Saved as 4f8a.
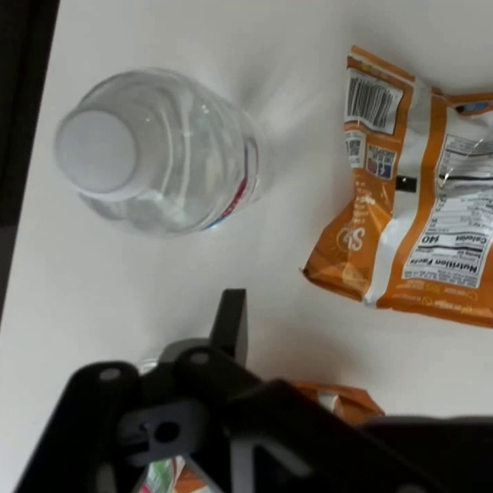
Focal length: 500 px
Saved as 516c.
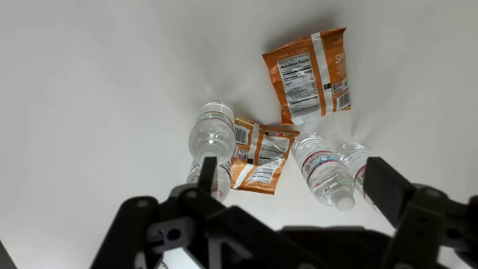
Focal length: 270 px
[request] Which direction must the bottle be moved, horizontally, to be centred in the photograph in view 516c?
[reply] left
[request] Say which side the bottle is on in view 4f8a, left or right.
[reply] left
